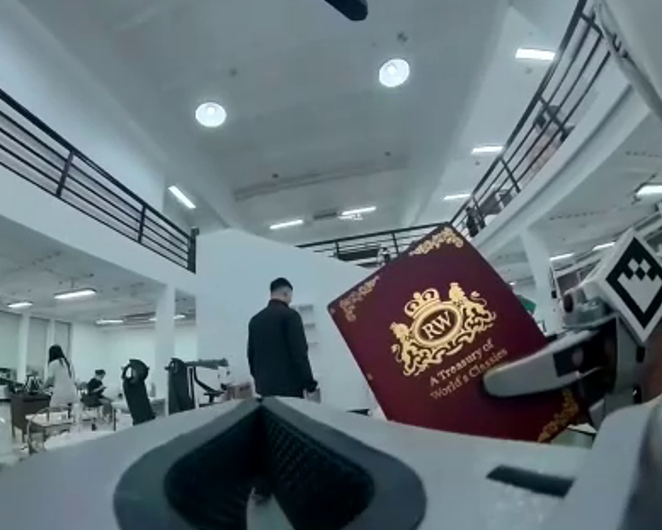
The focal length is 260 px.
(1) What's the distance to point (453, 154) from the camera position?
Solution: ~625 cm
(2) I want to know how far point (242, 236) is from the camera.
Solution: ~478 cm
(3) Which has the lower depth value, point (416, 164) or point (119, 254)?
Solution: Point (119, 254)
